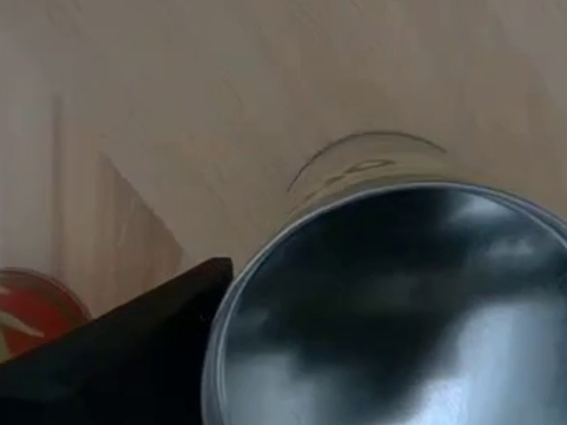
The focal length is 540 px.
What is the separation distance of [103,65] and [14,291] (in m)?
0.098

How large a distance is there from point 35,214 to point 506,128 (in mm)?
186

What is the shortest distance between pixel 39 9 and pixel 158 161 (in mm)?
56

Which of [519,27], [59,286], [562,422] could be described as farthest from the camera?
[59,286]

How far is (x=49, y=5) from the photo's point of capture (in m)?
0.169

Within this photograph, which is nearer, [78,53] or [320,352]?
[320,352]

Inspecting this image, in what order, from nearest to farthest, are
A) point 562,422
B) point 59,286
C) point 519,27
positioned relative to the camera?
point 562,422, point 519,27, point 59,286

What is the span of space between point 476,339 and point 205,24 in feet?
0.412

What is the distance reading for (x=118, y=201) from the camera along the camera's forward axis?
0.230 m

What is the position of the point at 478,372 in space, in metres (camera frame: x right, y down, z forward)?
(0.031, 0.026, 0.083)

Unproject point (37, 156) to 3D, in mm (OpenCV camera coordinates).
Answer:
(-96, -22, 230)

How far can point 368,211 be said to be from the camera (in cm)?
8.2

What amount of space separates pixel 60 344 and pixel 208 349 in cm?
2.1

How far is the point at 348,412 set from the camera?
3.37 inches

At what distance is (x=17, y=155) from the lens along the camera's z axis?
0.231 metres

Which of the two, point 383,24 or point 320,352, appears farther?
point 383,24

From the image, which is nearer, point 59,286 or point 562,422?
point 562,422

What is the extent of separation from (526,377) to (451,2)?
11.8 cm

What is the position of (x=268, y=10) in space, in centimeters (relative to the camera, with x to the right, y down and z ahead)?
(-0.4, -6.1, 16.3)

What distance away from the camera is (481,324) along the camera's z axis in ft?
0.269

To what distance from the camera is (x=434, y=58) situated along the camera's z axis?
0.161 metres

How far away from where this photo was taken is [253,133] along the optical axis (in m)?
0.172

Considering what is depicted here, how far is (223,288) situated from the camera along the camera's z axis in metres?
0.101
